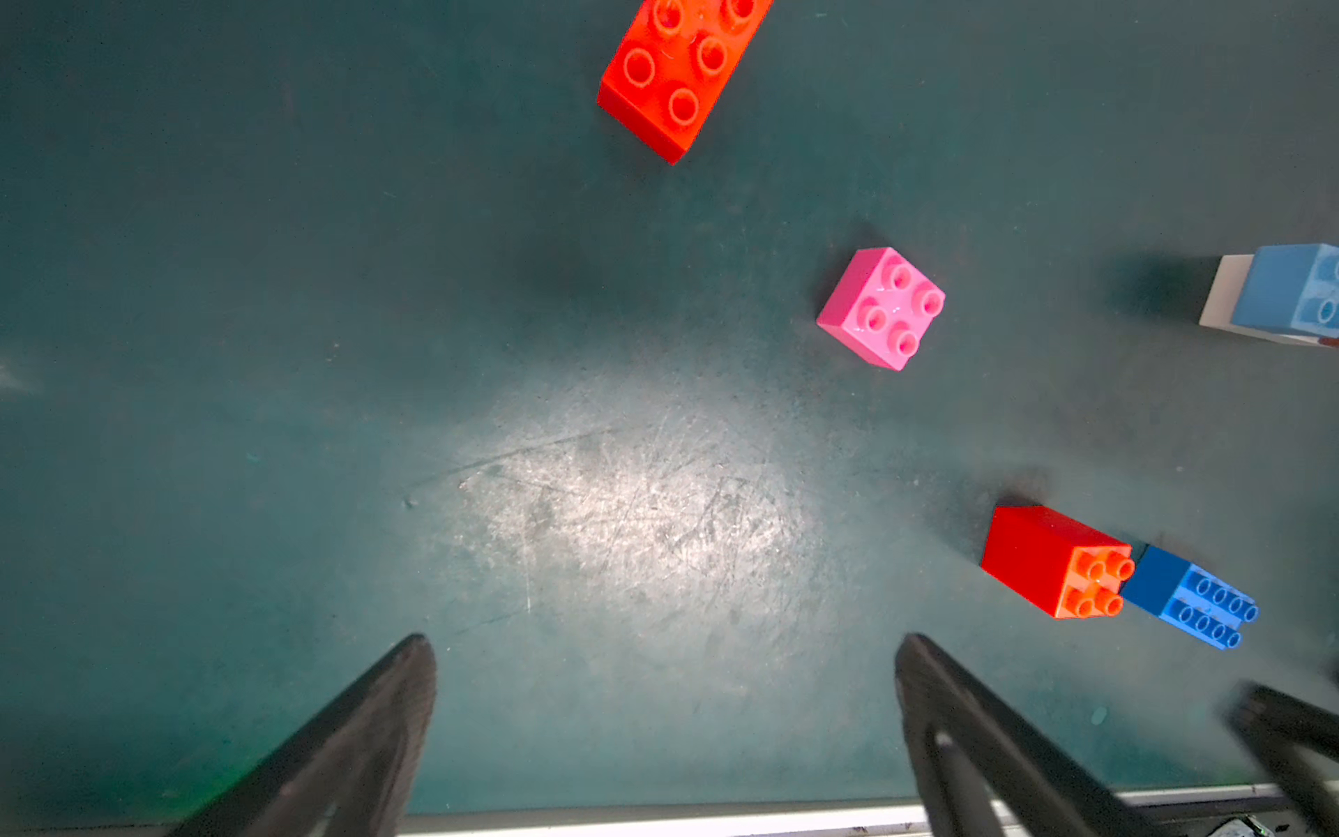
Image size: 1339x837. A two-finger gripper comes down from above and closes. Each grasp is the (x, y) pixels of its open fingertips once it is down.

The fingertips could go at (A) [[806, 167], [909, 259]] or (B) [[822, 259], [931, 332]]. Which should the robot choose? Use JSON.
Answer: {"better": "B", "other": "finger_hits_object"}

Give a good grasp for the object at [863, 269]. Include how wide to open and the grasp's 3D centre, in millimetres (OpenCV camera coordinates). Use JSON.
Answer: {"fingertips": [[840, 384], [911, 236]], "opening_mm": 58, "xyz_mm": [82, -35, 182]}

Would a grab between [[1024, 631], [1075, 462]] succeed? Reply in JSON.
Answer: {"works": true}

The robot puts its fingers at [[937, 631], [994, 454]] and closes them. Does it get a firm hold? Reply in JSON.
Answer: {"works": false, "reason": "misses"}

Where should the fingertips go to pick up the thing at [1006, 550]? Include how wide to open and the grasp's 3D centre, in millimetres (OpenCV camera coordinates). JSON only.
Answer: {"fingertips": [[1018, 622], [1058, 472]], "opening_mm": 73, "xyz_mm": [177, 63, 221]}

